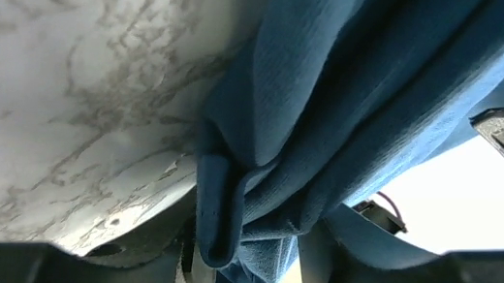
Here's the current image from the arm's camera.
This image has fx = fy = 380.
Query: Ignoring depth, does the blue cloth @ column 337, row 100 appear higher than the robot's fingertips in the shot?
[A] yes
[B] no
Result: [A] yes
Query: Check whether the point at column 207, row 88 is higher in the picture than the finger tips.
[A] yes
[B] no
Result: [A] yes
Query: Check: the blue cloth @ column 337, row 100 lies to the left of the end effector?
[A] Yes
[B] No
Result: [B] No
